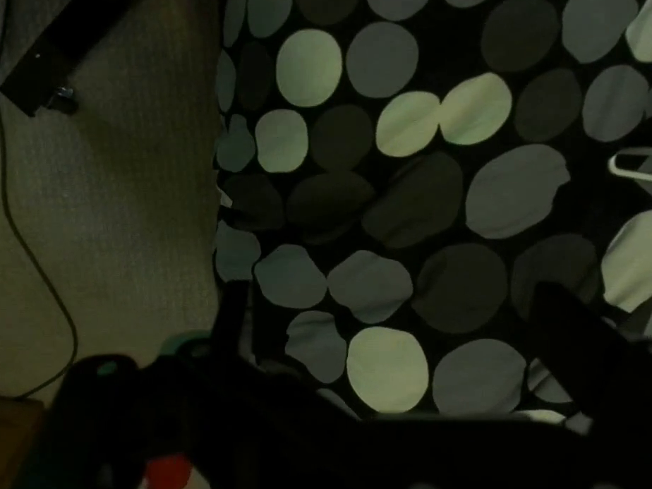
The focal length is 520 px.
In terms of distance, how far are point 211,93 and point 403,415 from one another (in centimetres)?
83.1

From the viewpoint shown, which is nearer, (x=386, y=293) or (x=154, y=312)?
(x=386, y=293)

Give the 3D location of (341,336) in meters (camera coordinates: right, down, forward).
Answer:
(0.014, 0.089, 0.498)

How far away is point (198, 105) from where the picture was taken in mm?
1090

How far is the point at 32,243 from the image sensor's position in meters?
1.108

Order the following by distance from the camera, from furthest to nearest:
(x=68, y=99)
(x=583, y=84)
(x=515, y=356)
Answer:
(x=68, y=99) → (x=515, y=356) → (x=583, y=84)

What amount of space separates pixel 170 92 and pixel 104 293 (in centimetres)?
47.9

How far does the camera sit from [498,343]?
0.456 metres

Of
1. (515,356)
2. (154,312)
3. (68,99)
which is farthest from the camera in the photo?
(154,312)

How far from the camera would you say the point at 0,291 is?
3.683 ft

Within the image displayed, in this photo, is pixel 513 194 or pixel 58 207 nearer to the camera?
pixel 513 194

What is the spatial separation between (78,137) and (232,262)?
0.722 m

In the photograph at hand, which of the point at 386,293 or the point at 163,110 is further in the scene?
the point at 163,110

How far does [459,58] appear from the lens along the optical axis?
0.392 metres

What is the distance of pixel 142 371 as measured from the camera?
11.0 centimetres

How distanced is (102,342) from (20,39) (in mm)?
675

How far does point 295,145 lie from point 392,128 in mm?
78

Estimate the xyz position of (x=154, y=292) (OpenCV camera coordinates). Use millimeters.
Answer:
(-400, 112, 1185)

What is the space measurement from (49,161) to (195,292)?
42.5 cm

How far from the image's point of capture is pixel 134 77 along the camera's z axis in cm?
105.4

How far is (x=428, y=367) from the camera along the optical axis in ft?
1.541

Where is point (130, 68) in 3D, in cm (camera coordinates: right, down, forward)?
(-40.3, -36.5, 104.7)

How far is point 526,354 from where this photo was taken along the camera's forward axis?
0.457 meters
